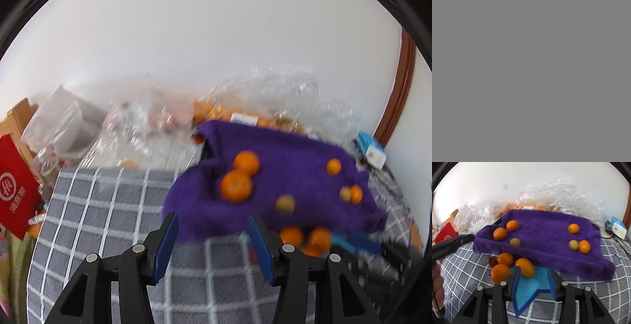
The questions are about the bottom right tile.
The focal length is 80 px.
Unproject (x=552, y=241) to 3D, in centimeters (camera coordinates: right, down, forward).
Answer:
(5.4, -0.3, 20.5)

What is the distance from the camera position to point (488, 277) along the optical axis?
14.9 centimetres

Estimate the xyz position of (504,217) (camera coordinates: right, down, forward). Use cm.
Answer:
(-10.4, -10.0, 28.7)

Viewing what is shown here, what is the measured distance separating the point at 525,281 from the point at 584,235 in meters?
0.220

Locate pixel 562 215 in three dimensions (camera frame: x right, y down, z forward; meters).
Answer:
(0.113, -0.103, 0.266)

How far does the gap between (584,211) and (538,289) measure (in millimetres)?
369

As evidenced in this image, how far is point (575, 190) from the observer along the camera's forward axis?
0.279 meters

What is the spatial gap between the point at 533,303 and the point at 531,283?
40 mm

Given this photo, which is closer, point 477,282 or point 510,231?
point 477,282

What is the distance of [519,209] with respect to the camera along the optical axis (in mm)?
351

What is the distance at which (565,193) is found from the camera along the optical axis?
300 millimetres

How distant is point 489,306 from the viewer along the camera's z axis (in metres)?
0.099

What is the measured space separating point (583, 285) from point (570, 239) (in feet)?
0.427

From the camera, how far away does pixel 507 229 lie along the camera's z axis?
244 mm

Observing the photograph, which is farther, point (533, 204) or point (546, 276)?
point (533, 204)

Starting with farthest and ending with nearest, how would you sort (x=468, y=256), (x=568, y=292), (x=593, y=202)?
1. (x=593, y=202)
2. (x=468, y=256)
3. (x=568, y=292)

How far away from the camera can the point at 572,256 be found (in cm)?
16.4

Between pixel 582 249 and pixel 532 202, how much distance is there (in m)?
0.311

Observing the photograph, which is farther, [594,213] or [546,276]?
[594,213]

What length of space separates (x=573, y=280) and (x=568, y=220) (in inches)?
8.32

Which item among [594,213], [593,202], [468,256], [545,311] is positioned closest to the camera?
[545,311]

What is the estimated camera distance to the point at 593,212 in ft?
0.899

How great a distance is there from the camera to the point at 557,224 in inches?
10.45
